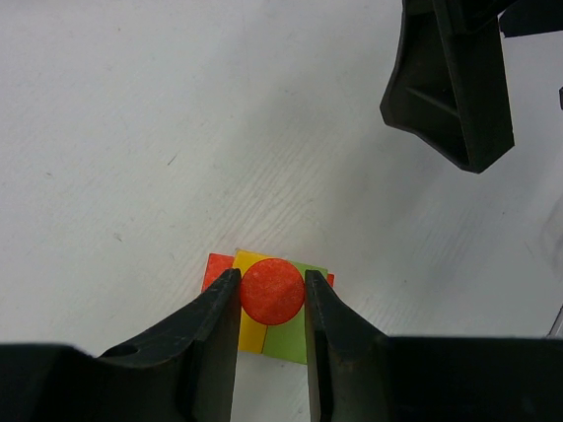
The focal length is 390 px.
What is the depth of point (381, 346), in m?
0.04
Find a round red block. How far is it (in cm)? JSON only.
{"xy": [271, 285], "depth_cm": 14.2}
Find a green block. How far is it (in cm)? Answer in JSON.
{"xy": [285, 342], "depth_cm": 20.0}
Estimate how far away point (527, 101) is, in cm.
29.7
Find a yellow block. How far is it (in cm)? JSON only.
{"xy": [251, 337], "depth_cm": 19.4}
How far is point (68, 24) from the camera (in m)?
0.28
